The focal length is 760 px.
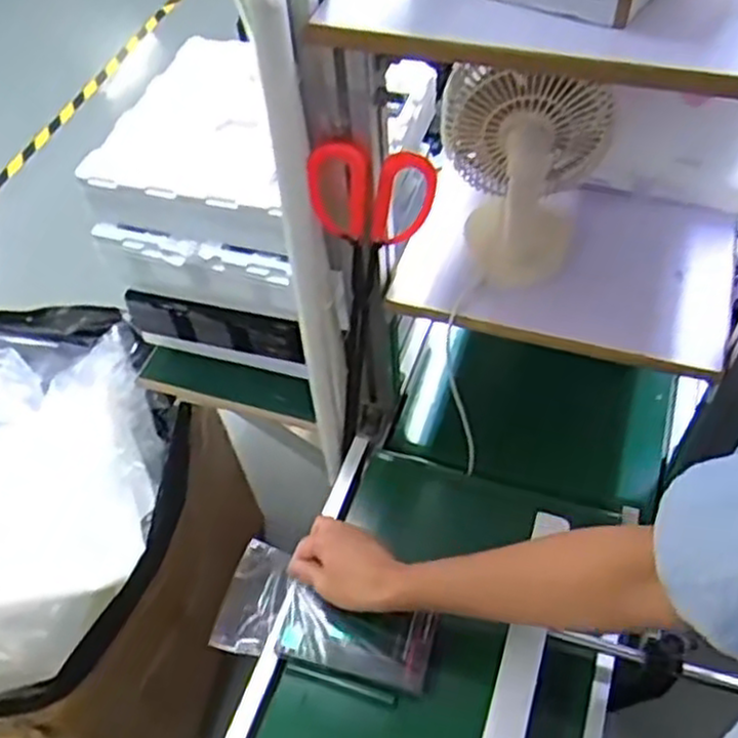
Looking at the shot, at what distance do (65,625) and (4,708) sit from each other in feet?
0.37

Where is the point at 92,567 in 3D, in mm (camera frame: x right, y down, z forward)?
(-353, 253, 976)

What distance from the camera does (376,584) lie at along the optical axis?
2.037 feet

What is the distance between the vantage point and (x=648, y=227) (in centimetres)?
75.7

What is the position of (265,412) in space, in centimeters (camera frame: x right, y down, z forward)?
(-12.7, 5.4, 94.1)

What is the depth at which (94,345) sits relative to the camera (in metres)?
1.20

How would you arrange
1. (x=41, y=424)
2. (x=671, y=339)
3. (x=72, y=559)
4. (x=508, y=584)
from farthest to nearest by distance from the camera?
(x=41, y=424)
(x=72, y=559)
(x=671, y=339)
(x=508, y=584)

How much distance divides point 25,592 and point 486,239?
698mm

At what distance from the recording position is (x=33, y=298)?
2.28 m

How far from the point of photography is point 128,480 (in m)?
1.07

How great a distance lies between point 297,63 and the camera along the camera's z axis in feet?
1.77

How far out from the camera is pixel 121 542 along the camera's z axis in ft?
3.30

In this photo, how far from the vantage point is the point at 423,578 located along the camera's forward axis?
0.61 m

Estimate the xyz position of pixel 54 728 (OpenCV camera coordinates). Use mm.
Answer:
(-387, 443, 941)

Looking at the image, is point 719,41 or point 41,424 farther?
point 41,424

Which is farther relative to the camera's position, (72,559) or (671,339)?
(72,559)

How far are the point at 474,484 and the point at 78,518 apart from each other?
1.826ft

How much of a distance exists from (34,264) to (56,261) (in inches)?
4.50

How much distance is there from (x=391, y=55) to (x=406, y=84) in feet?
1.16

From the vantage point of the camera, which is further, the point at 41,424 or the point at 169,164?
the point at 41,424

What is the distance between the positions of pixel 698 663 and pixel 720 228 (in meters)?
0.40

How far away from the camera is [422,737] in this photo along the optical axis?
23.97 inches

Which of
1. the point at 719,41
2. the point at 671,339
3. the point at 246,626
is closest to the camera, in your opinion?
the point at 719,41
